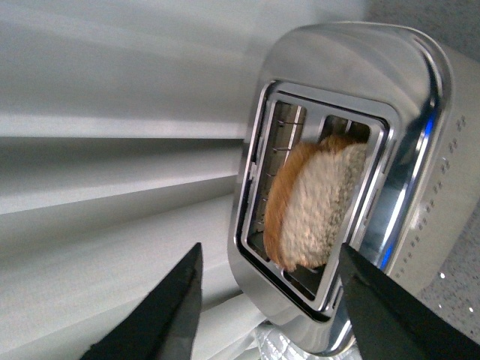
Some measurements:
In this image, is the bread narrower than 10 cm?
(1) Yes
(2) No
1
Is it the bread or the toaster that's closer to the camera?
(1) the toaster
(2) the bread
1
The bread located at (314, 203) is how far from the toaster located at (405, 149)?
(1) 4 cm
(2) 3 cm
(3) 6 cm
3
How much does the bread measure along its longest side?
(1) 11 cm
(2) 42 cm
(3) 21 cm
1
